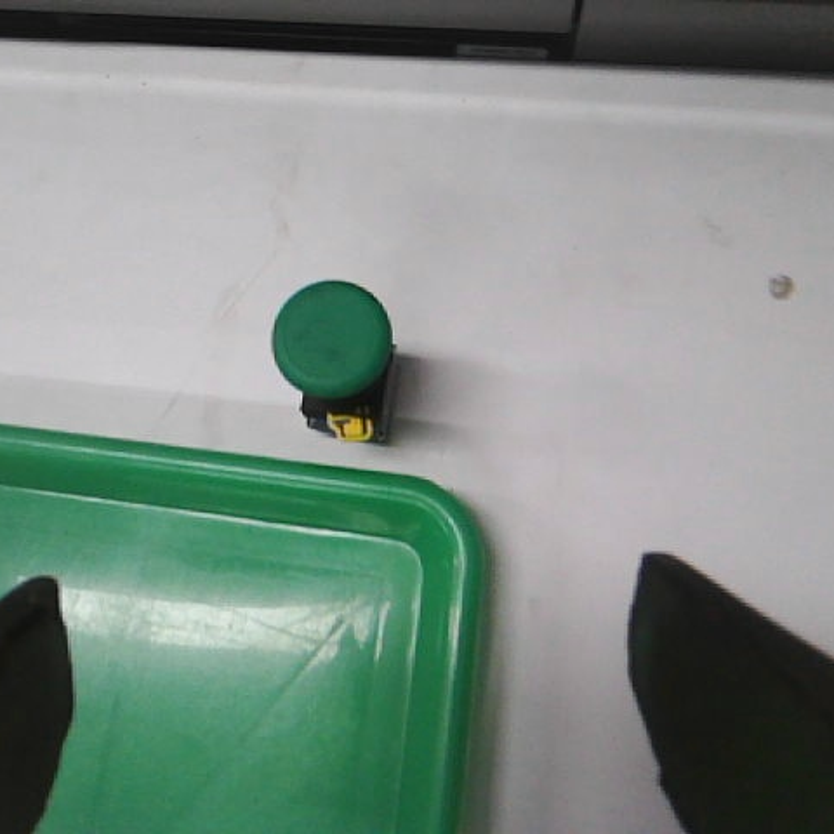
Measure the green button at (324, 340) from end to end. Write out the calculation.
Actual span ~ 3.7 cm
Edge pixels: (273, 340), (391, 340)
Span in pixels = 391 - 273 = 118 px
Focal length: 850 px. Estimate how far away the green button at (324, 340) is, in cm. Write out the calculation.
Depth = focal length * actual span / span in pixels = 850 * 3.7 / 118 = 26.7 cm
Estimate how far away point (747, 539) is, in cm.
31.1
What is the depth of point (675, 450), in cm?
32.2
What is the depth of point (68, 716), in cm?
11.2
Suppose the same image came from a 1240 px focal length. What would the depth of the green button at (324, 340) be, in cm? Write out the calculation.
Depth = focal length * actual span / span in pixels = 1240 * 3.7 / 118 = 38.9 cm
